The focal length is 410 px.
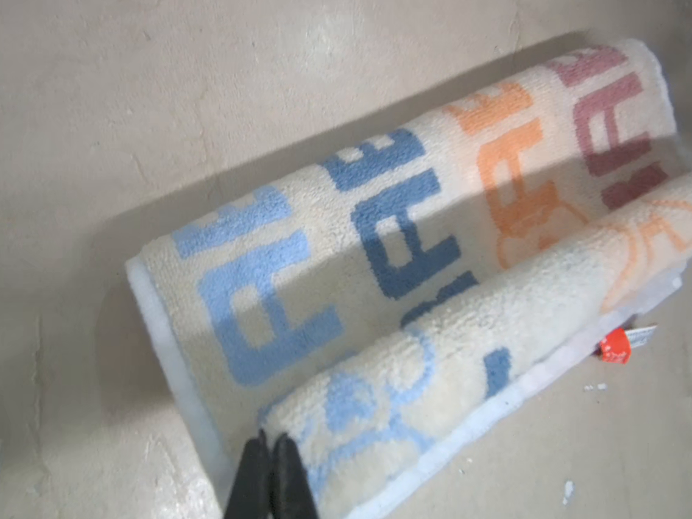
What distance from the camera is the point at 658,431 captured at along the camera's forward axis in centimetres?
25.7

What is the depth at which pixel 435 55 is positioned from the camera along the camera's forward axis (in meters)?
0.205

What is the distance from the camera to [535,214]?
7.69 inches

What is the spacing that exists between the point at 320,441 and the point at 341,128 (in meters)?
0.123

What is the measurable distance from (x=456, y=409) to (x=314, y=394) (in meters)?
0.047

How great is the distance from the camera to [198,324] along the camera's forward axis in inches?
4.76

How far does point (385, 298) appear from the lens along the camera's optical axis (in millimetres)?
155

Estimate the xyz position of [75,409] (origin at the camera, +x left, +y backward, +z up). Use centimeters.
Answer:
(9.6, -13.3, -5.0)

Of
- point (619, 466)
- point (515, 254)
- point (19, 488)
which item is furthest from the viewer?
point (619, 466)

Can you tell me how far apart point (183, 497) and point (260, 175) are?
0.119 metres

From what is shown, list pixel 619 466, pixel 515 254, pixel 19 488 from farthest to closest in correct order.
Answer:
1. pixel 619 466
2. pixel 515 254
3. pixel 19 488

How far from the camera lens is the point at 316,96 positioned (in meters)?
0.177

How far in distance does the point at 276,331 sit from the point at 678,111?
281 millimetres

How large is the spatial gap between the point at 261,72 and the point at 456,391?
0.439 ft

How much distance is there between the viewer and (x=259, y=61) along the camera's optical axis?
0.165m

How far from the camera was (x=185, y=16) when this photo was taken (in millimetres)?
152

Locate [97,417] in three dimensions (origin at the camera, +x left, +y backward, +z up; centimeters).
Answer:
(8.9, -13.7, -5.3)

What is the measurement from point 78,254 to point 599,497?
0.266 meters

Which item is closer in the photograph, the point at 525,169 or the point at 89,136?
the point at 89,136

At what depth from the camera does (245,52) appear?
163mm

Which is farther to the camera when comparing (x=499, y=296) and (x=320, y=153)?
(x=320, y=153)

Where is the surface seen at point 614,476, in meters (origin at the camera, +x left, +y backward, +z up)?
(-0.131, -0.242, -0.101)

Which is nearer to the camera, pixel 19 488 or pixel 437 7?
pixel 19 488
